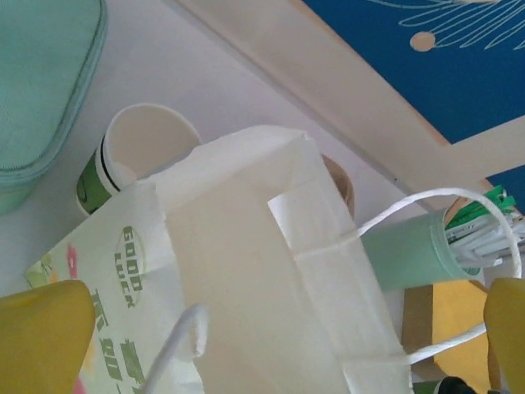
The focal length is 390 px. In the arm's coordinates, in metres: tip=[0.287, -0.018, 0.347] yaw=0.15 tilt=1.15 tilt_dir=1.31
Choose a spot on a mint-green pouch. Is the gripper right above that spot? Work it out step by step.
Mint-green pouch: at (33, 14)
Spot straight below the gripper: (7, 363)
Gap right in the picture ~ -0.079 m (measured in the arm's xy plane; from this camera angle, the point appears right of the landing spot)
Gap up in the picture ~ 0.260 m
Picture right, in the arm's axes = (cos(yaw), sin(yaw)) = (cos(0.15), sin(0.15)) = (0.989, 0.149)
Picture up, in the arm's axes = (-sin(yaw), cos(yaw)) = (-0.149, 0.989)
Move = gap right * picture right + gap up * picture up = -0.079 * (0.989, 0.149) + 0.260 * (-0.149, 0.989) = (-0.117, 0.245) m
New position = tip + move = (0.287, -0.018) + (-0.117, 0.245) = (0.170, 0.227) m
Length of the move = sqrt((-0.117)**2 + 0.245**2) = 0.272 m
Lined up (within 0.02 m)? 0.272 >= 0.02, so no
